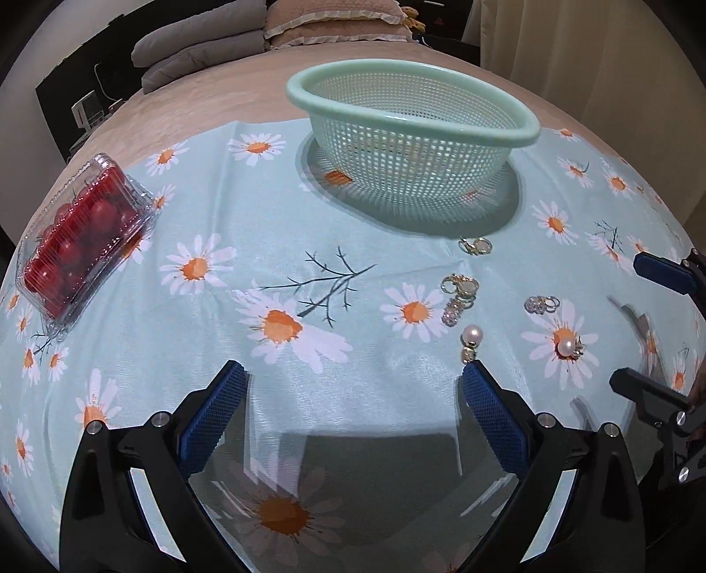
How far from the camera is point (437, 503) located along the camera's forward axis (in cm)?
9.2

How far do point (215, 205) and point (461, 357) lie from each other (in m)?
0.204

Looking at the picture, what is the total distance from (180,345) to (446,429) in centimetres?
14.8

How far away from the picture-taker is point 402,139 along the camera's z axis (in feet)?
0.436

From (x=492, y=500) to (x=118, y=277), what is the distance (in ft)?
0.957

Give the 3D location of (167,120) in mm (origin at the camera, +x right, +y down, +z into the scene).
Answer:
(-351, -316, 353)

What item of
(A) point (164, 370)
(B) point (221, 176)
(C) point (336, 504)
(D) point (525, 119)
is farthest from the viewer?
(B) point (221, 176)

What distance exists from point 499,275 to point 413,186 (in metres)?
0.084

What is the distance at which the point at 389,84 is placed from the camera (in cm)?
24.3

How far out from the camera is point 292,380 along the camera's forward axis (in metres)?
0.125

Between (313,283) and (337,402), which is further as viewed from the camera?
(313,283)

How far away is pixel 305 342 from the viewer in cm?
13.6

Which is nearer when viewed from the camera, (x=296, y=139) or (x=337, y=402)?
(x=337, y=402)

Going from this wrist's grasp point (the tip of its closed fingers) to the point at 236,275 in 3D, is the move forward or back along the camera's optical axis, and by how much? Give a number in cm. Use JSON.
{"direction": "forward", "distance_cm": 2.7}

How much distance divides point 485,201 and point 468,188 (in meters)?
0.033

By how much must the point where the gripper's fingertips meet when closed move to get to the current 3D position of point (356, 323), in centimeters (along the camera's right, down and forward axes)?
(0.3, -1.6, 1.3)

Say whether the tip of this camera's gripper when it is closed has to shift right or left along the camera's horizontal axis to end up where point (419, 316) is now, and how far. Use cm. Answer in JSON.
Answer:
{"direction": "right", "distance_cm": 3.8}

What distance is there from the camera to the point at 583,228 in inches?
7.62

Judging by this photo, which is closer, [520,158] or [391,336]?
[391,336]

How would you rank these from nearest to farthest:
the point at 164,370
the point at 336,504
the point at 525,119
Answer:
the point at 336,504 → the point at 164,370 → the point at 525,119

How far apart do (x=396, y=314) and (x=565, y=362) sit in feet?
0.373

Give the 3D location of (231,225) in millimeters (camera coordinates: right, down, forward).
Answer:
(-87, -44, 179)

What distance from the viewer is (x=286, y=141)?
24.1cm

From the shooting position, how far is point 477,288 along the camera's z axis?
0.157 m

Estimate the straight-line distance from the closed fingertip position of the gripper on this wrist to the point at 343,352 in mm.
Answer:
6

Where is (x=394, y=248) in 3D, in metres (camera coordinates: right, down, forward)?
(0.027, -0.025, 0.173)

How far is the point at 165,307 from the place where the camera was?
0.144 meters
